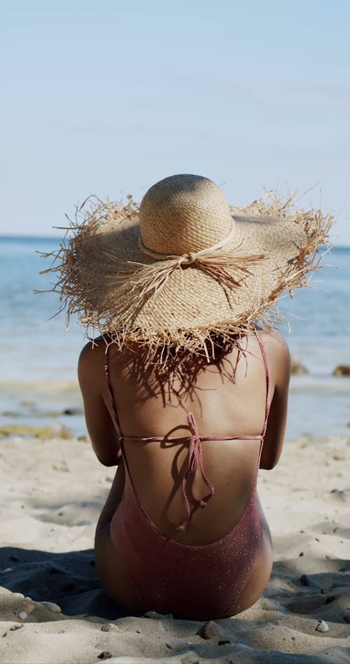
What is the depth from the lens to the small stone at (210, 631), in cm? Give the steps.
Edge pixels: (200, 631), (220, 631)
Actual size parallel to the image plane ≈ 6.3 cm
Size in pixels = 220 - 200 = 20 px
Focal length ≈ 740 px
Depth = focal length · actual size / size in pixels = 740 · 6.3 / 20 = 233.1 cm
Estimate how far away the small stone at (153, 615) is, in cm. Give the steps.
Edge pixels: (144, 613), (164, 616)
Actual size parallel to the image plane ≈ 6.6 cm
Size in pixels = √((164 - 144)² + (616 - 613)²) = 20 px
Depth = focal length · actual size / size in pixels = 740 · 6.6 / 20 = 244.2 cm
